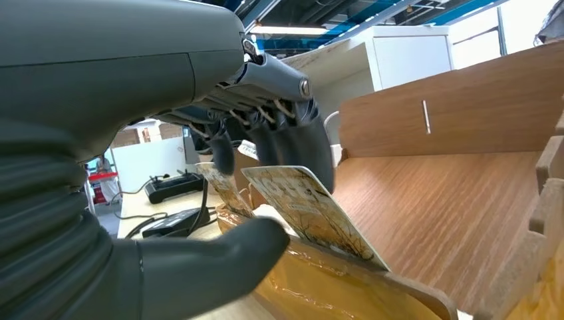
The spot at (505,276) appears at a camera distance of 0.075 m.
